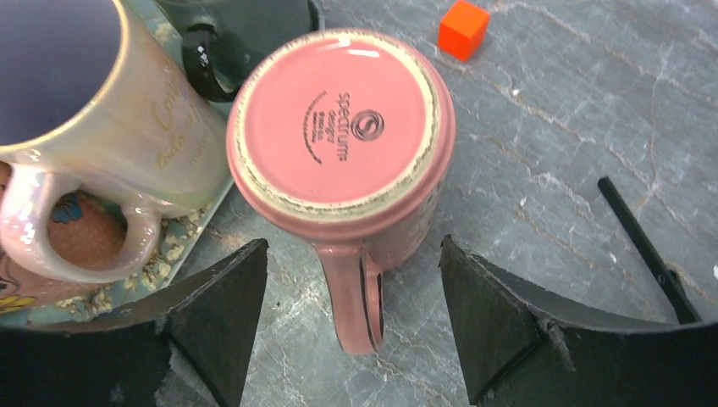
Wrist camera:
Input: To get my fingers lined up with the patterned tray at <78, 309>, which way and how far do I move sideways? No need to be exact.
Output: Probably 18 cm to the left.
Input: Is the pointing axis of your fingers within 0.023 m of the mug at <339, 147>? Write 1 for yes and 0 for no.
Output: 0
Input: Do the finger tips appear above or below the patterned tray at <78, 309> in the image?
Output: In the image, the finger tips are above the patterned tray at <78, 309>.
